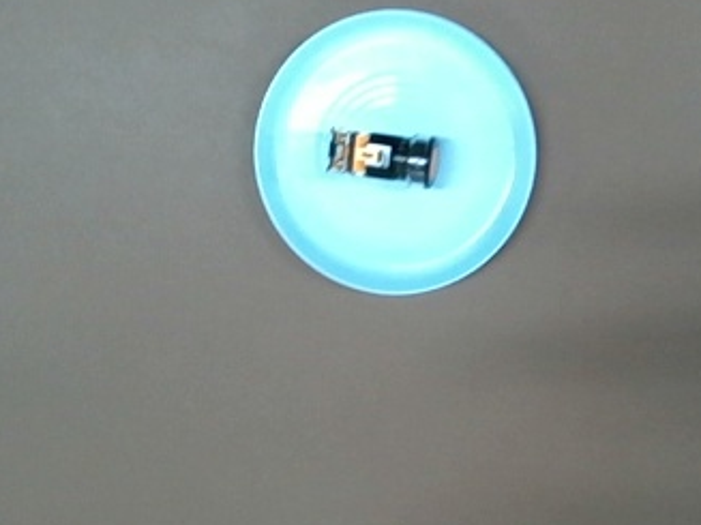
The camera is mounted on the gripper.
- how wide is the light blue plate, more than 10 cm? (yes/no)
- Yes.
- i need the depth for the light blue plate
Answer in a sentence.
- The picture puts the light blue plate at a depth of 55.0 cm.
